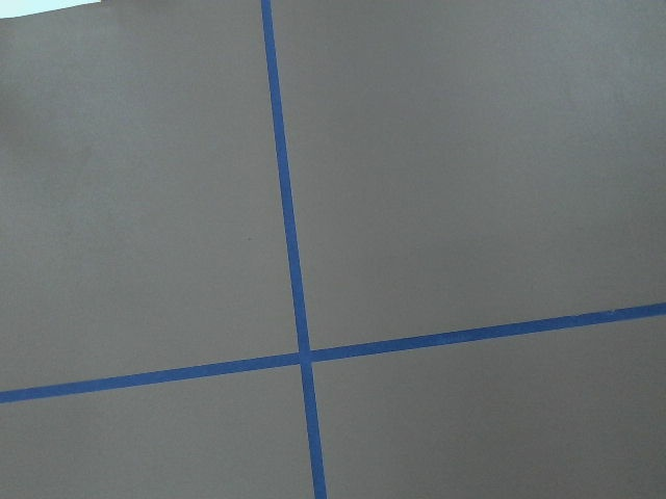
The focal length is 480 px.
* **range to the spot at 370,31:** 48.4 cm
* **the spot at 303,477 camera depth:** 39.9 cm
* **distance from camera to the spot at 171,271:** 44.5 cm
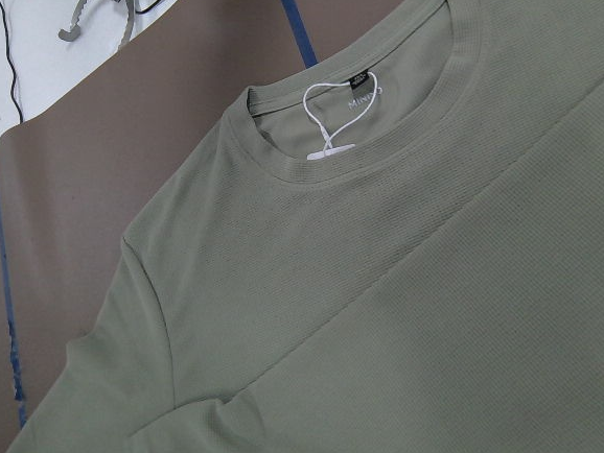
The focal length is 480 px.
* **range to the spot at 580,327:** 25.6 cm
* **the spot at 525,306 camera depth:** 27.0 cm
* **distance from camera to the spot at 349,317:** 31.9 cm
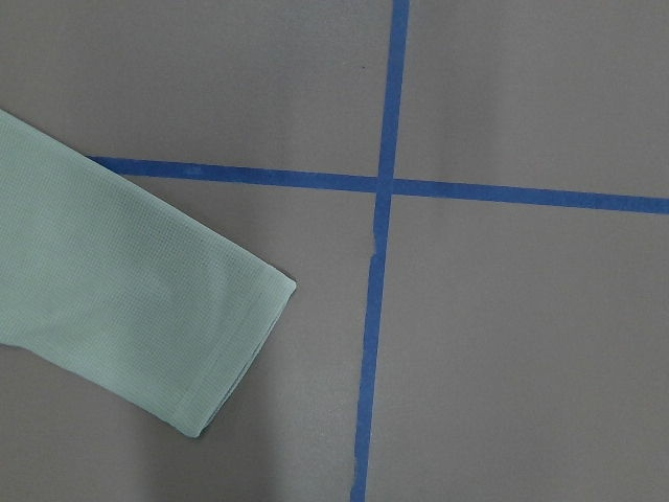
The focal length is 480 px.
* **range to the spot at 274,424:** 32.5 cm
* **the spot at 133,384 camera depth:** 31.8 cm
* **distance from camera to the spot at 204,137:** 30.3 cm
